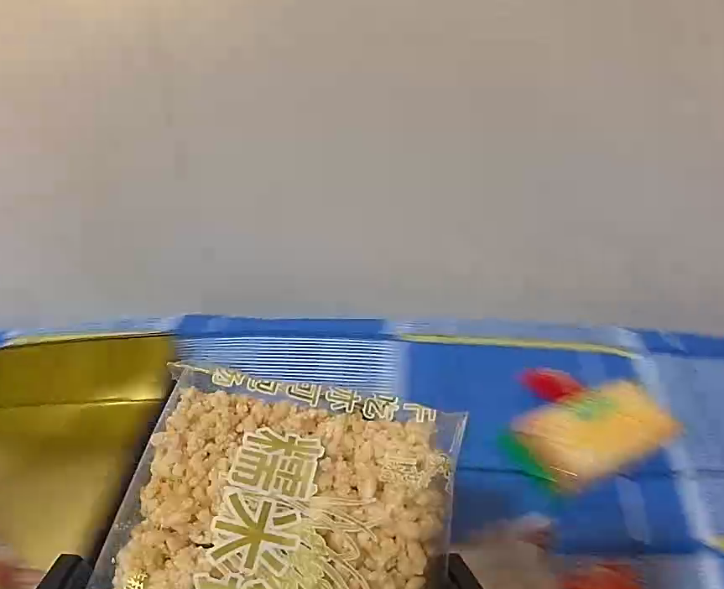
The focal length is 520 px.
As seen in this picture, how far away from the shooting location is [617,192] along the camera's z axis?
1.173ft

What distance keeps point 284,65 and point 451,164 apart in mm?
133

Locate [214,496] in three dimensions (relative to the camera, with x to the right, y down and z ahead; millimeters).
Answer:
(-31, 43, 101)

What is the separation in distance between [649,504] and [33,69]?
0.508 meters

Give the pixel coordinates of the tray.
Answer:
(16, 403)

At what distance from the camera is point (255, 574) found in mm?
88

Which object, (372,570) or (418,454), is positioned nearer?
(372,570)

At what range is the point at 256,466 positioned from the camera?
0.108 meters

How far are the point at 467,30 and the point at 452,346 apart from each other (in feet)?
0.714

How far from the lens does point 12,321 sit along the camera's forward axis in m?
0.445

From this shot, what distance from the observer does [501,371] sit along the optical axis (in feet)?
1.047

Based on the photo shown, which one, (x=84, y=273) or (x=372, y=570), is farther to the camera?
(x=84, y=273)

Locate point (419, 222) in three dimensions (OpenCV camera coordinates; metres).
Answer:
(0.044, -0.054, 0.386)

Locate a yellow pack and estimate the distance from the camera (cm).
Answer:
[595,432], 24.5 cm

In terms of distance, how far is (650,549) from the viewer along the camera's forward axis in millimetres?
198

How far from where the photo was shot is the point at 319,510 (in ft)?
0.332

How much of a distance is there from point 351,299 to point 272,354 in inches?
3.79

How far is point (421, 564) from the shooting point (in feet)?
0.310
